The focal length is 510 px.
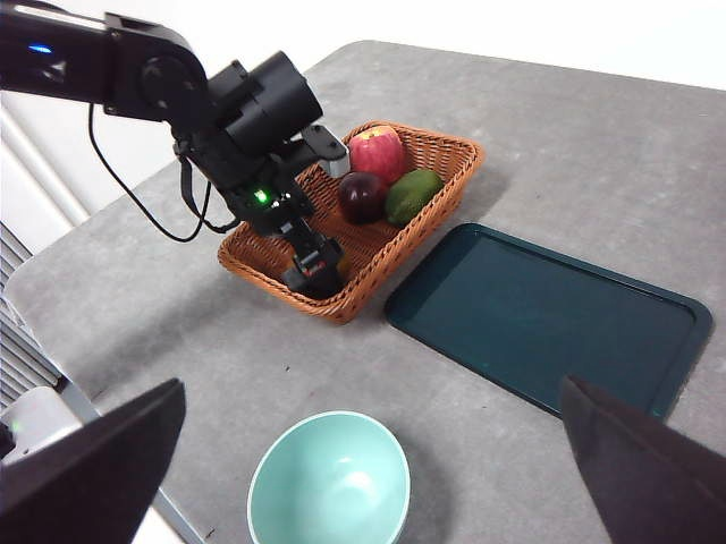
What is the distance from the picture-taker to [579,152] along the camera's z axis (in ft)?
2.11

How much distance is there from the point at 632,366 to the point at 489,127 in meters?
0.41

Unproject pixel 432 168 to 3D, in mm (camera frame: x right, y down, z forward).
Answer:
(76, -129, 645)

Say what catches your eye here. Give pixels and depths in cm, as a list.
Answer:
- green fruit [411,193]: 56.5 cm
- red apple [380,147]: 61.6 cm
- plate [545,317]: 48.5 cm
- dark red fruit [363,195]: 58.1 cm
- basket [351,230]: 62.1 cm

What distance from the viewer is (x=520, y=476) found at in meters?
0.40

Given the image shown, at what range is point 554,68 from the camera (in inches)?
31.12

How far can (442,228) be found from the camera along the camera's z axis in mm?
604

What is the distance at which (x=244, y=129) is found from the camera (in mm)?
399

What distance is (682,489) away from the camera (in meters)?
0.08

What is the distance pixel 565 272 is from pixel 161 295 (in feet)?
1.54

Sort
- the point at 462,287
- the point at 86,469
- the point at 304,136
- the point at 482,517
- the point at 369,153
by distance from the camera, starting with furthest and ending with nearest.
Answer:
the point at 369,153 → the point at 462,287 → the point at 304,136 → the point at 482,517 → the point at 86,469

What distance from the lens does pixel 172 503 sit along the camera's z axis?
445 mm

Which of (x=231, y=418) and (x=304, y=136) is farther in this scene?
(x=231, y=418)

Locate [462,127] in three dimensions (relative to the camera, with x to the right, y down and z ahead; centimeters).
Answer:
(13.0, -20.7, 73.8)

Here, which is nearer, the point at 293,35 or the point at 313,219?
the point at 313,219

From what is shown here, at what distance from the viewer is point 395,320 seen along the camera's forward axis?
0.52 m

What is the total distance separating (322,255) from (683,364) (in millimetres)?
323

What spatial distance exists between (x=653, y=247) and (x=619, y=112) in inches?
9.80
